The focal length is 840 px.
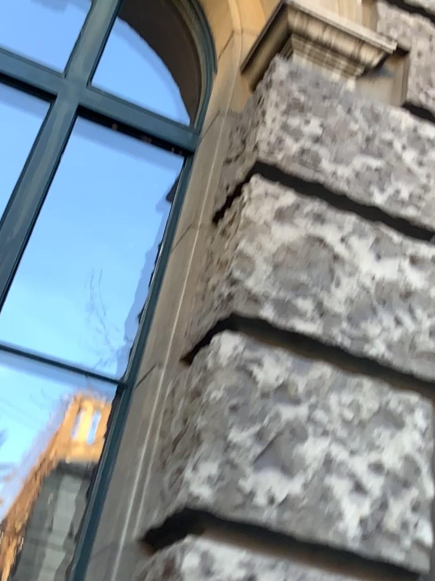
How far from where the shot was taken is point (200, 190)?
2.81 m

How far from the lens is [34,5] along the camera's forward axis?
14.7ft

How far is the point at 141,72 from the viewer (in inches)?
188

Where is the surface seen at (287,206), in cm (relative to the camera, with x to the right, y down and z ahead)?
(20, -24, 238)

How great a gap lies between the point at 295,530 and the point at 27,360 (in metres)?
1.01

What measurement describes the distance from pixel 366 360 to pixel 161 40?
8.90ft

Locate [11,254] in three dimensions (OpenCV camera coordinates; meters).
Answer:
(-0.64, -0.12, 2.66)

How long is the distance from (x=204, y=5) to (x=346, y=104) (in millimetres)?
1088

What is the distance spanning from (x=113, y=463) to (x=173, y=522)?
0.59m

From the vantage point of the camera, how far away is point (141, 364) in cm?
265

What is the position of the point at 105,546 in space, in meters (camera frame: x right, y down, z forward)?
(-0.29, 0.67, 2.32)

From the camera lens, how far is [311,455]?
6.76 feet

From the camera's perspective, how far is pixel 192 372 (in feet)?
7.11

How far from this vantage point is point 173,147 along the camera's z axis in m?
3.22

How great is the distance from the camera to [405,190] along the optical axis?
2579 mm

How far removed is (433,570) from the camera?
206 centimetres
